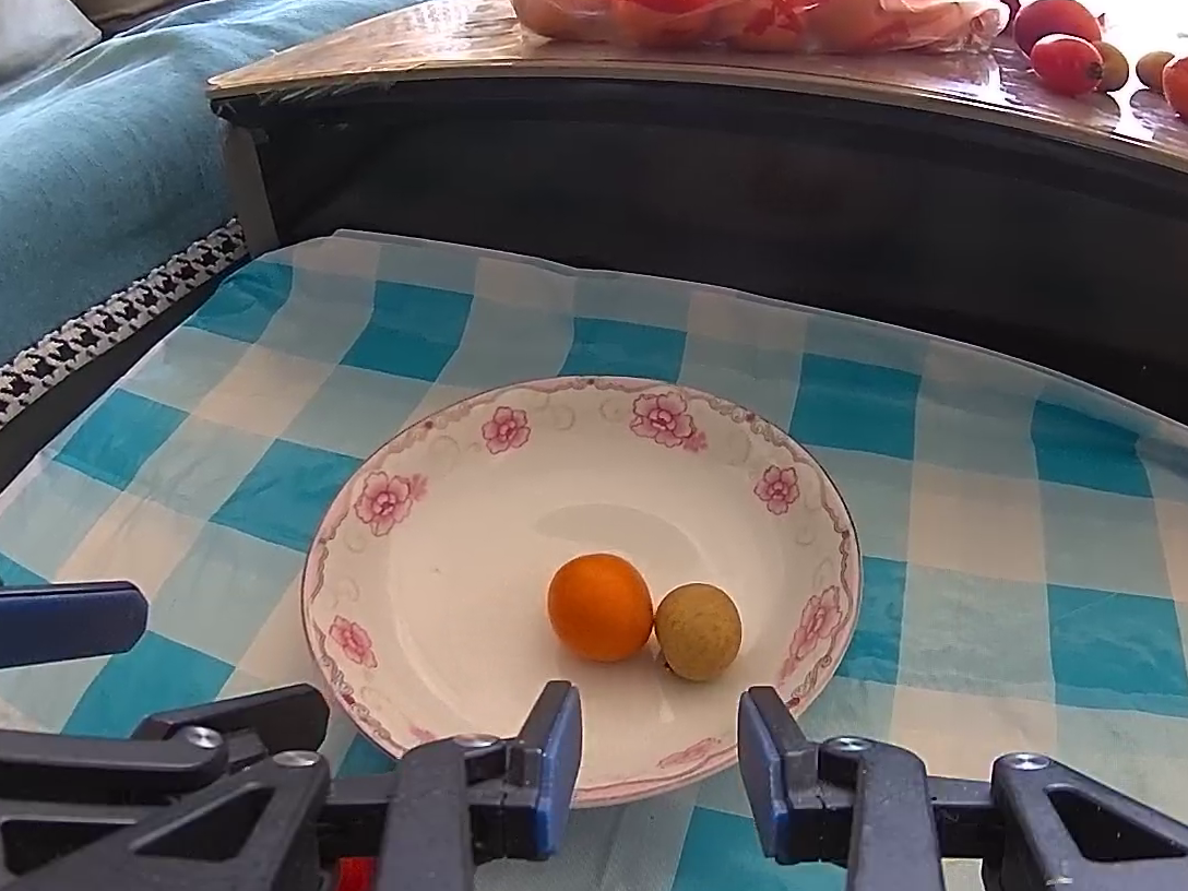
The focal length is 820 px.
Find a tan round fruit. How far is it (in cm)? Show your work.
Location: (693, 621)
Edges: (685, 584), (713, 678)
Size in pixels = √((713 − 685)² + (678 − 584)²) = 98 px
True size ≈ 3.0 cm
Distance from the camera = focal length × true size / size in pixels = 820 × 3.0 / 98 = 25.1 cm
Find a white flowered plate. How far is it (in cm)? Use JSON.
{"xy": [439, 547], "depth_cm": 29.0}
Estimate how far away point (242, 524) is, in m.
0.306
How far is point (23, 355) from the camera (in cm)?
29.9
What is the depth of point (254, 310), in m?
0.399
